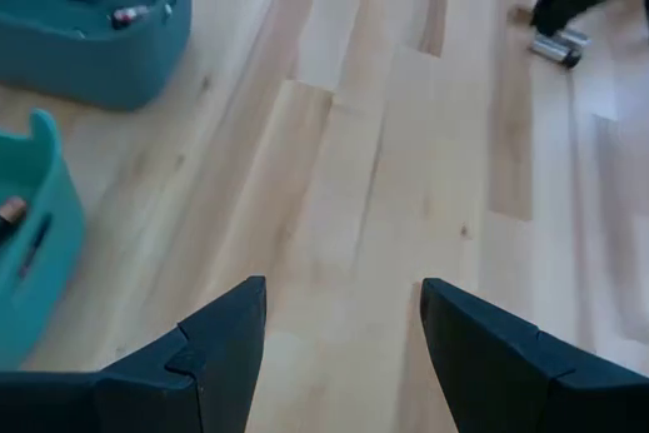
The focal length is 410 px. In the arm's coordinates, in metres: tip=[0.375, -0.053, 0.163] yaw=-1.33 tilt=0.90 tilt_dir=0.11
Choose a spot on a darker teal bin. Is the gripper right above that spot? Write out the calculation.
Darker teal bin: pixel (44, 45)
Where the gripper would land: (287, 394)
Offset right in the image ≈ -0.158 m
Offset up in the image ≈ 0.178 m
Image right, in the arm's axes = (cos(yaw), sin(yaw)) = (cos(-1.33), sin(-1.33)) = (0.238, -0.971)
Image up, in the arm's axes = (-sin(yaw), cos(yaw)) = (0.971, 0.238)
Move = offset right × image right + offset up × image up = -0.158 × (0.238, -0.971) + 0.178 × (0.971, 0.238) = (0.135, 0.196) m
Goal = tip + move = (0.375, -0.053) + (0.135, 0.196) = (0.510, 0.143) m
Length of the move = √(0.135² + 0.196²) = 0.238 m
Lined up (within 0.02 m)? 0.238 ≥ 0.02, so no
